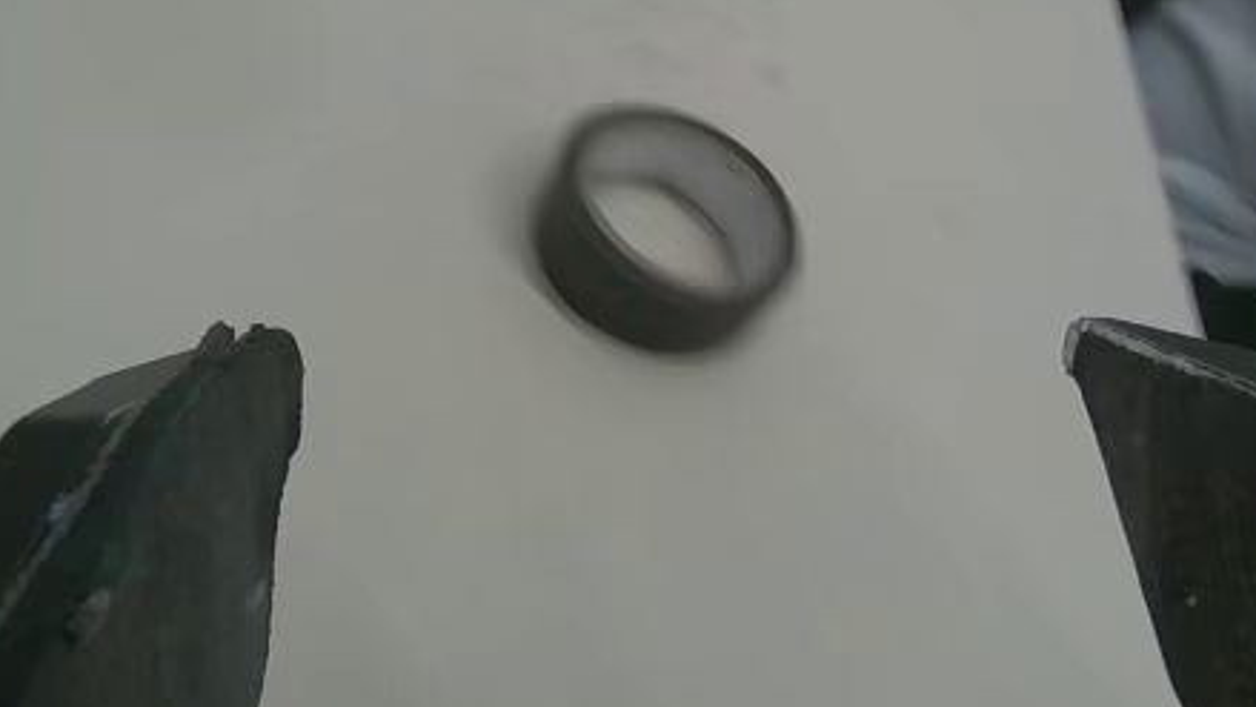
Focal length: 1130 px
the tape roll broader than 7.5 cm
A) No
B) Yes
A)
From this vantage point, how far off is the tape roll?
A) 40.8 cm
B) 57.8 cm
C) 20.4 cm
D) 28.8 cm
C)
